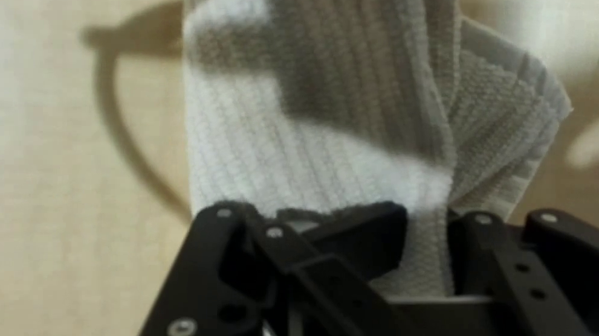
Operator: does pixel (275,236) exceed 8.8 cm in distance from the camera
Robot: yes
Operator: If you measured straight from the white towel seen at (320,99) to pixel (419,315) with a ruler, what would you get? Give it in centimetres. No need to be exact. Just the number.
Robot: 8
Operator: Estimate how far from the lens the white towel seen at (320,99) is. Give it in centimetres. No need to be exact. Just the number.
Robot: 14
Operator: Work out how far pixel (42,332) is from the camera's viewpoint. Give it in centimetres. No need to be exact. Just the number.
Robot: 15
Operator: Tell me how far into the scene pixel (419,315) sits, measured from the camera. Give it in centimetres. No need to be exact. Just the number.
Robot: 8
